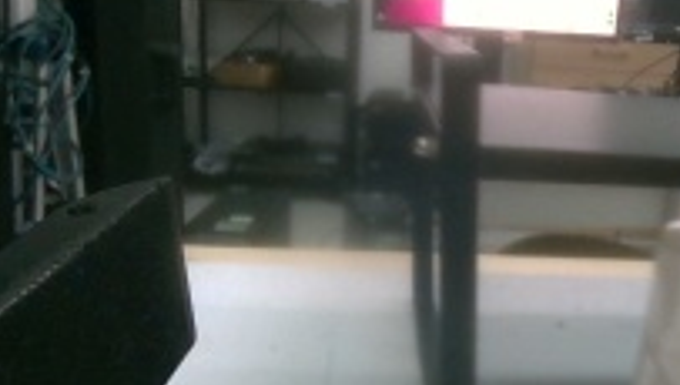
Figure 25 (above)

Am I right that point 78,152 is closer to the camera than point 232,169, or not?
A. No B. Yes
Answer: B.
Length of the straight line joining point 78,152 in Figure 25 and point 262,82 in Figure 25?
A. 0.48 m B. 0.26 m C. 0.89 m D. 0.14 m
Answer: C.
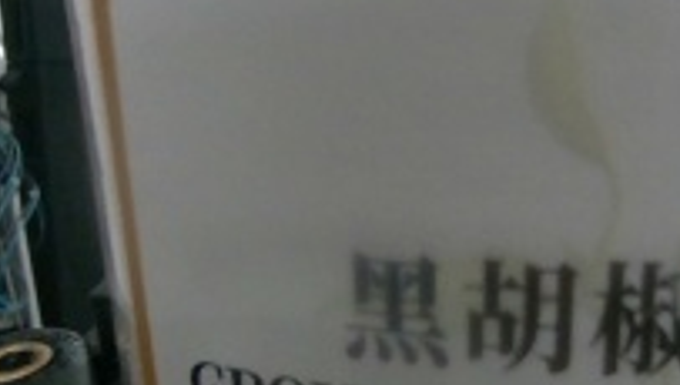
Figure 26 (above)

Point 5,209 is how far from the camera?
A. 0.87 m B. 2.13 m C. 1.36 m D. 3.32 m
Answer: B.
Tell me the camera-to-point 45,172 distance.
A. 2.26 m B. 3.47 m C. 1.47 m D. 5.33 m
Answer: A.
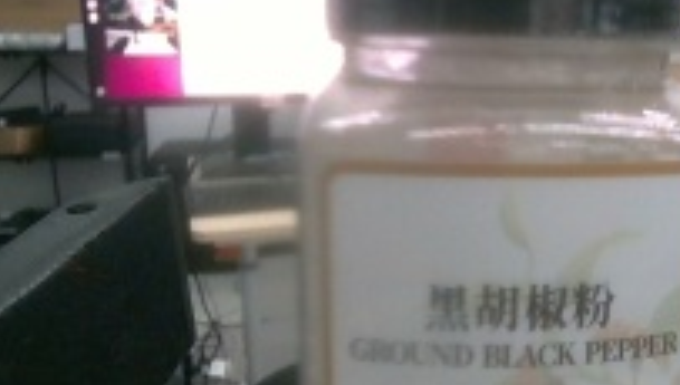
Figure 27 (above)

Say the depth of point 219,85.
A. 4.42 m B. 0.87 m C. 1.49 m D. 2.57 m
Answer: C.
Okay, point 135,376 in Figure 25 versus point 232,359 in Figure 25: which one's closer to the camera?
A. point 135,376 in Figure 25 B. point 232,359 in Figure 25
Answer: A.
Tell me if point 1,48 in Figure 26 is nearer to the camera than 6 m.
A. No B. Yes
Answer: B.
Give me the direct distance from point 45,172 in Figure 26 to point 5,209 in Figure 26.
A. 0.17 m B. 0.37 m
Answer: A.
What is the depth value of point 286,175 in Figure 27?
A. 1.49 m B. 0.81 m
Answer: A.
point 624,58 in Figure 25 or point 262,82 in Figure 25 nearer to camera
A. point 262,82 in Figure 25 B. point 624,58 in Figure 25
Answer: B.
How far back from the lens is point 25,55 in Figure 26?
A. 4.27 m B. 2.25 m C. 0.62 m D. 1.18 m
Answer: B.
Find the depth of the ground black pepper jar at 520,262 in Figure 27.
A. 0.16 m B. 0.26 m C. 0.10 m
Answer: C.
